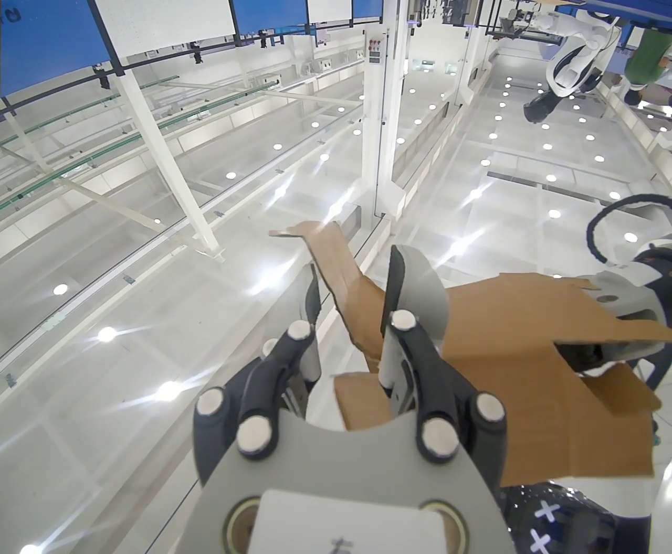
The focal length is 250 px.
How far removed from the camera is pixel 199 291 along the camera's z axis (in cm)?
409.7

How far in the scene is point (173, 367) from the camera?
3468 millimetres

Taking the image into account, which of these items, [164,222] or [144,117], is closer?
[144,117]

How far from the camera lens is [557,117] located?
214.23 inches

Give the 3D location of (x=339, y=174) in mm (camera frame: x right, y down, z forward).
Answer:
(-93, -1942, 5382)

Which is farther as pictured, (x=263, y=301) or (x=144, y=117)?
(x=263, y=301)

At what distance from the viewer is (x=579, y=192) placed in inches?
173.15

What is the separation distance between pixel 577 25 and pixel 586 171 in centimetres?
477.9

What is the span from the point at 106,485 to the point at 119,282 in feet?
9.261

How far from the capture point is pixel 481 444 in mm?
61

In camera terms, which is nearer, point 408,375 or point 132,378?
point 408,375

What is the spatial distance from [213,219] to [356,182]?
2.901 meters

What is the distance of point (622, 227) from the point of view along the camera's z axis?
369.7cm

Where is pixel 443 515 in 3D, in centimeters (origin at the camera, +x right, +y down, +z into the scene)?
(2.0, 5.1, 4.8)

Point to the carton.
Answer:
[524, 357]

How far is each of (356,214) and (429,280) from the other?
16.318ft

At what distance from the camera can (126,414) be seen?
3024 mm

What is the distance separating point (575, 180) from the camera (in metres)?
4.550
